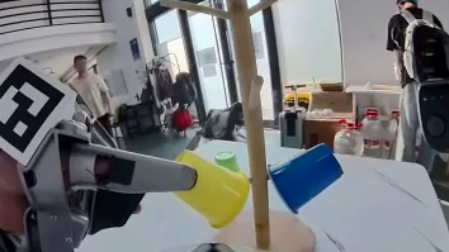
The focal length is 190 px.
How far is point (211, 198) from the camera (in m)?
0.19
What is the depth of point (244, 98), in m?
0.20
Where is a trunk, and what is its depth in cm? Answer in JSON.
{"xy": [249, 112], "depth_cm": 19.9}
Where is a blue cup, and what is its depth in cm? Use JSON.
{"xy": [306, 177], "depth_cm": 20.7}
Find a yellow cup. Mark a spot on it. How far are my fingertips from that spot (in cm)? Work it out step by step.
Where the fingertips would meet: at (202, 238), depth ≈ 10.7 cm
Yellow cup: at (214, 188), depth ≈ 18.8 cm
Forward = object depth − fingertip depth = 18.8 − 10.7 = 8.1 cm
Right of the fingertips ≈ 0.7 cm
Down from the fingertips ≈ -1.4 cm
Distance = √(forward² + right² + down²) = √(8.1² + 0.7² + (-1.4)²) = 8.2 cm
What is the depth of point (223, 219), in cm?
18.9
